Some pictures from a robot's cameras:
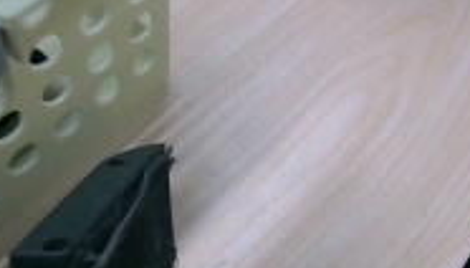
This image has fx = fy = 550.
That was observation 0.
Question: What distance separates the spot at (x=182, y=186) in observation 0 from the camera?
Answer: Depth: 17.8 cm.

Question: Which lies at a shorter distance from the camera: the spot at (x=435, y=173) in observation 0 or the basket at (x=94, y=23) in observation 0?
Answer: the basket at (x=94, y=23) in observation 0

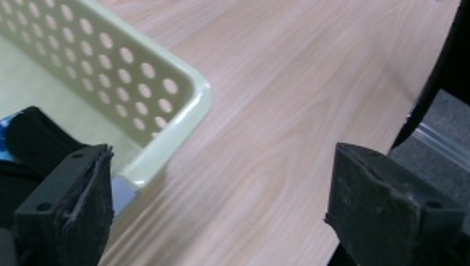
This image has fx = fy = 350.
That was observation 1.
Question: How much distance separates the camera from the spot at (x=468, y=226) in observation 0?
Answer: The camera is 17.4 cm from the spot at (x=468, y=226) in observation 0.

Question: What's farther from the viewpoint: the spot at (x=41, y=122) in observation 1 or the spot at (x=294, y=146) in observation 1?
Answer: The spot at (x=294, y=146) in observation 1 is more distant.

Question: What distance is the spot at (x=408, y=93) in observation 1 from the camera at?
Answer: That's 35.2 cm.

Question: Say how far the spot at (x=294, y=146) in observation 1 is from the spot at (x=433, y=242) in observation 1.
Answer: Roughly 20.5 cm.

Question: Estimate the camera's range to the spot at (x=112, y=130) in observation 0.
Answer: I'd estimate 18.4 cm.

